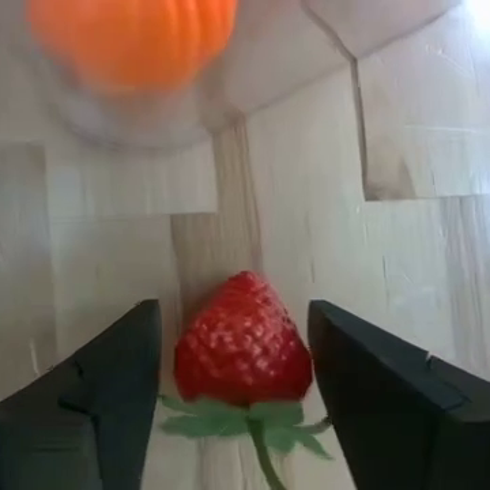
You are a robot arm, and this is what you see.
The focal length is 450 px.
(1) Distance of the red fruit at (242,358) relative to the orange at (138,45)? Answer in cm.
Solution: Around 6.6 cm
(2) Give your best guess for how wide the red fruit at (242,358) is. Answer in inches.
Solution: Around 1.1 in
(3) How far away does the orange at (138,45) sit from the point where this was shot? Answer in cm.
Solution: Around 8.4 cm
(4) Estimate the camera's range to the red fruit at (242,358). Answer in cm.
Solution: Around 9.2 cm
